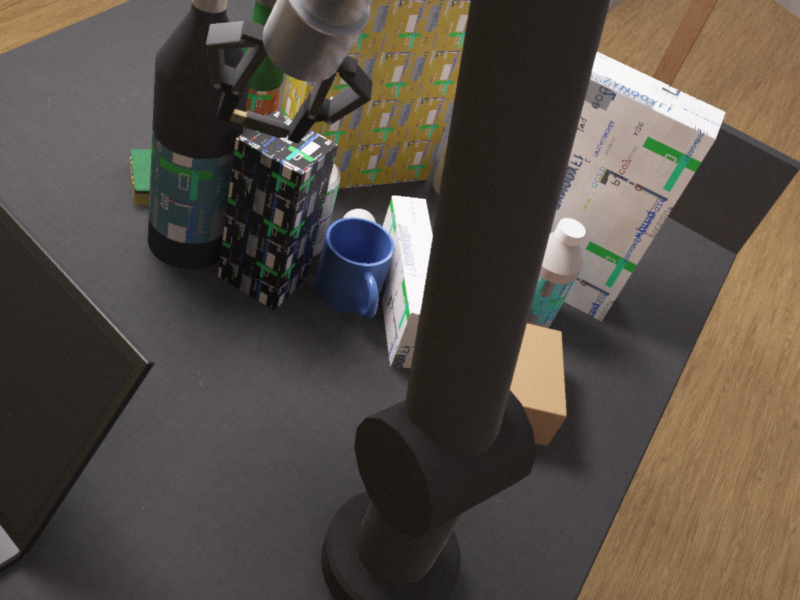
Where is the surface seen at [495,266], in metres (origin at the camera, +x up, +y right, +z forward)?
(0.019, 0.055, 0.487)

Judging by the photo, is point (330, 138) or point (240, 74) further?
point (330, 138)

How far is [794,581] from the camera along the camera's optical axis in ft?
5.552

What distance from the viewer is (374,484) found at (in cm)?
62.3

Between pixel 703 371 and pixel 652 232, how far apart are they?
3.983ft

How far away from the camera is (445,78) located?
1.025m

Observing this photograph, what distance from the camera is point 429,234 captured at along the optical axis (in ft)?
3.079

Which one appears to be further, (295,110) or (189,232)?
(295,110)

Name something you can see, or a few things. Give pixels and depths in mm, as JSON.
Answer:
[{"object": "bottle", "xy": [190, 145], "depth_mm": 815}]

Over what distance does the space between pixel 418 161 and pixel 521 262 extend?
64.6 cm

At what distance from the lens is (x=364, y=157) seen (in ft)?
3.505

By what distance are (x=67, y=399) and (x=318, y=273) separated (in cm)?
34.9

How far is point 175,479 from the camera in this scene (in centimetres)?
76.4

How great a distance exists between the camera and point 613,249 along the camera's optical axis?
0.974 m

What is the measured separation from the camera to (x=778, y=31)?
354.9cm

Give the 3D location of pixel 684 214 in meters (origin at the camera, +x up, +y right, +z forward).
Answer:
(0.133, 0.443, 1.326)

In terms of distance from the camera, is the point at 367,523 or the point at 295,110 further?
the point at 295,110

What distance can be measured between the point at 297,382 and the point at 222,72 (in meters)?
0.340
